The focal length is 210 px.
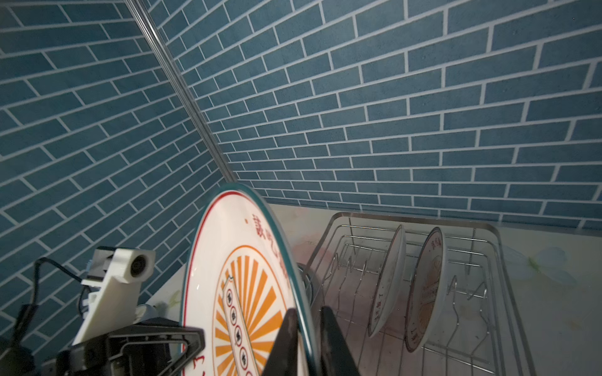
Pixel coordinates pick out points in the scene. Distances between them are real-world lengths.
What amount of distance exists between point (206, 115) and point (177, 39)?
22.5 cm

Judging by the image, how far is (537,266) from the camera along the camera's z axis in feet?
1.30

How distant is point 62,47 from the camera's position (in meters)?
0.53

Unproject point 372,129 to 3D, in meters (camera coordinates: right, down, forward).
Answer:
(0.165, -0.158, 0.528)

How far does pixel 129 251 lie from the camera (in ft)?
0.71

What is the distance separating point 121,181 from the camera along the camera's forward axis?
630 millimetres

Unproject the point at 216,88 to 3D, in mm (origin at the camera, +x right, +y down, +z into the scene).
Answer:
(-296, -334, 696)

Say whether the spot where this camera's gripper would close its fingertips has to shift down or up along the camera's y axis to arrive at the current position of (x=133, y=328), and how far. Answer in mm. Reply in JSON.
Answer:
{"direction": "down", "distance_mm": 64}

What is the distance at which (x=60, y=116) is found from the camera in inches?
20.79

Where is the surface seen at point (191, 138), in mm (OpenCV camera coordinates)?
(-436, -208, 801)

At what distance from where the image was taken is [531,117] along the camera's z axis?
0.38 metres

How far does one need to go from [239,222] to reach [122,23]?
0.84 metres

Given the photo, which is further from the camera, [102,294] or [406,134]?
[406,134]

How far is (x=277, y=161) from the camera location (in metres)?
0.76

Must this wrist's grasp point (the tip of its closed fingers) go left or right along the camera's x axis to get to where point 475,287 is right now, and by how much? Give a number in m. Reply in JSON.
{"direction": "right", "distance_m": 0.324}

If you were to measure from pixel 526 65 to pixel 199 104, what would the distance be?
87.9 cm

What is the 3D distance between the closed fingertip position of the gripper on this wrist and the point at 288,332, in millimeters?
19

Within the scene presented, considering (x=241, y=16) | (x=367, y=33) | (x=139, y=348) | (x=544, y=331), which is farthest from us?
(x=241, y=16)

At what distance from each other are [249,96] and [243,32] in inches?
6.01

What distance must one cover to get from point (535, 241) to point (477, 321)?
22.7cm

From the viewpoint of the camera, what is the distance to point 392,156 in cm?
54.3

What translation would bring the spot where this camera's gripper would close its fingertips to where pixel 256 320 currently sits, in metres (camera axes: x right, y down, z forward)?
(-0.032, 0.027, 0.046)

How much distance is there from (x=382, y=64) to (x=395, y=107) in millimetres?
88

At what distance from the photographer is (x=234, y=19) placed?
53.1cm

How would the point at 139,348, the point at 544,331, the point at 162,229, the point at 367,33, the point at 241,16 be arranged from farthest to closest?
1. the point at 162,229
2. the point at 241,16
3. the point at 367,33
4. the point at 544,331
5. the point at 139,348

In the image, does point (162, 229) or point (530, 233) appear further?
point (162, 229)

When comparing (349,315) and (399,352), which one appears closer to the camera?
(399,352)
